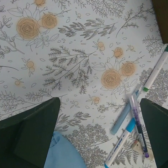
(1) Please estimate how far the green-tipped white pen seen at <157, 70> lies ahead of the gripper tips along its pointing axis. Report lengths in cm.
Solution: 12.2 cm ahead.
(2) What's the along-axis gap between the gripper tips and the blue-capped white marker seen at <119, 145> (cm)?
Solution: Looks like 0.7 cm.
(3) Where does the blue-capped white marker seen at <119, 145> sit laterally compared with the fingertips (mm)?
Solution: For the blue-capped white marker seen at <119, 145>: 40 mm right.
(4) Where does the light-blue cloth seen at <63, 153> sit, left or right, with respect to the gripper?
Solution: Left, no doubt.
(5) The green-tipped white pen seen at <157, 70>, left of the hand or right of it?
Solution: Right.
